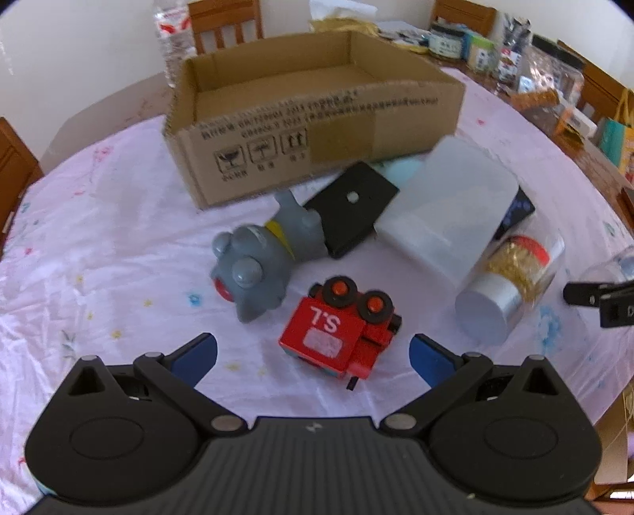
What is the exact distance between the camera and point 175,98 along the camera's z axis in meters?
0.21

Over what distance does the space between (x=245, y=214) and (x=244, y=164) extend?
40mm

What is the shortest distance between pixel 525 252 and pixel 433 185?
0.07m

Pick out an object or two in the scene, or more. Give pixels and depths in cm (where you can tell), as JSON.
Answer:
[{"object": "cardboard box", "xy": [317, 119], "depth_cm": 19.3}, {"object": "white wall", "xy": [99, 48]}]

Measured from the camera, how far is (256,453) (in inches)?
1.92

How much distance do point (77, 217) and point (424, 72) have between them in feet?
1.30

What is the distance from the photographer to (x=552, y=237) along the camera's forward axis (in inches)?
5.77

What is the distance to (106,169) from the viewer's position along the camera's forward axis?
0.912ft

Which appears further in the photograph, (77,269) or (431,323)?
(77,269)

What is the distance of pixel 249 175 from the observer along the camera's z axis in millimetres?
214

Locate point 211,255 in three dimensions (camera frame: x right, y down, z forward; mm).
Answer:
(-73, -8, 203)

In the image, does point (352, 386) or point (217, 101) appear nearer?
point (352, 386)

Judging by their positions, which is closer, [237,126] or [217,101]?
[237,126]

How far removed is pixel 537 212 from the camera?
171mm

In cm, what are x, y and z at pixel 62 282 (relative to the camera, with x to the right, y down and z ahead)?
(-22.5, 1.5, 19.2)

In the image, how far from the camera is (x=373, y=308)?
0.480 feet

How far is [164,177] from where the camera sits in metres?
0.26

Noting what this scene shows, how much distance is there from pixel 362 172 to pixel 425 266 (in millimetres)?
90
